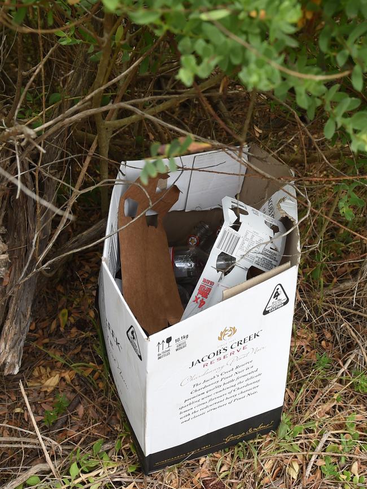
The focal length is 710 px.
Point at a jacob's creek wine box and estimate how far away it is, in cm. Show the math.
Pixel: (214, 341)
Opposite edges: (180, 461), (230, 154)
Span in the image = √((230 - 180)² + (461 - 154)²) = 311 px
Physical span ≈ 49.9 cm
Distance = focal length · physical span / span in the image = 710 · 49.9 / 311 = 113.9 cm
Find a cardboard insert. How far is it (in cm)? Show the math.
Pixel: (148, 256)
Opposite edges: (138, 180), (154, 332)
Span in the image = √((154 - 138)² + (332 - 180)²) = 153 px
Physical span ≈ 27.0 cm
Distance = focal length · physical span / span in the image = 710 · 27.0 / 153 = 125.3 cm
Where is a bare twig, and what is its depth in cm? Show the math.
Pixel: (37, 432)
Opposite edges: (19, 380), (56, 479)
Span in the image = √((56 - 19)² + (479 - 380)²) = 106 px
Physical span ≈ 17.6 cm
Distance = focal length · physical span / span in the image = 710 · 17.6 / 106 = 117.9 cm
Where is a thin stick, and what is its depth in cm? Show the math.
Pixel: (276, 64)
Opposite edges: (213, 22), (347, 75)
Span in the image = √((347 - 213)² + (75 - 22)²) = 144 px
Physical span ≈ 16.5 cm
Distance = focal length · physical span / span in the image = 710 · 16.5 / 144 = 81.4 cm
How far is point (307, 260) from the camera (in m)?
1.47
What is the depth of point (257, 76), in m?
0.80
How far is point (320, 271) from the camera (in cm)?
142.3
